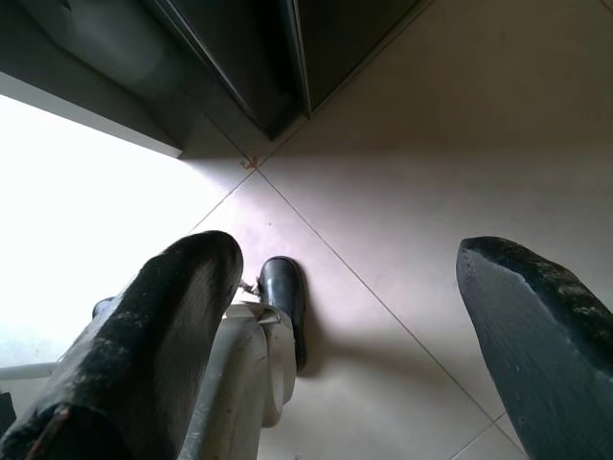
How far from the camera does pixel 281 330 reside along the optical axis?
37.8 cm

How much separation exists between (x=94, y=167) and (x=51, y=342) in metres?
0.32

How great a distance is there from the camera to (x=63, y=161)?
26.52 inches

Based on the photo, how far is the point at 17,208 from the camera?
68.1 centimetres

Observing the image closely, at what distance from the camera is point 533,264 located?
7.4cm

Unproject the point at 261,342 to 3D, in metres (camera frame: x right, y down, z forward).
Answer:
(-0.029, 0.076, 0.249)

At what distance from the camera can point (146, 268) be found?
0.07 m

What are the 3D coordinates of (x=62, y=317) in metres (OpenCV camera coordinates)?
(-0.430, 0.164, 0.683)

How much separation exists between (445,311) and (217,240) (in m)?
0.63

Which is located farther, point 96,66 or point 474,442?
point 474,442

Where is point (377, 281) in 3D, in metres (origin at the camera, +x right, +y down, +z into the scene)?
(0.121, 0.095, 0.656)

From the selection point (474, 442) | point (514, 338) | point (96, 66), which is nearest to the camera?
point (514, 338)

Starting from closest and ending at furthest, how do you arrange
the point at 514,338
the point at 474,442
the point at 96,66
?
the point at 514,338 < the point at 96,66 < the point at 474,442

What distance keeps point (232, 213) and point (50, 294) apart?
0.35 meters

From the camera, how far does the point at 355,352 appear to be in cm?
65.6

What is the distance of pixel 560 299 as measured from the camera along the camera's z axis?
0.07m

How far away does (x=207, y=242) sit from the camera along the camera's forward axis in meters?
0.09

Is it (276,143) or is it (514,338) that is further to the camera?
(276,143)

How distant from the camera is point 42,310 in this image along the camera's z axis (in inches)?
26.95

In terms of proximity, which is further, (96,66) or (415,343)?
(415,343)

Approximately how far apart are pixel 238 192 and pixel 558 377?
634 mm

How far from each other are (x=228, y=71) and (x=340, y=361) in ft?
1.60
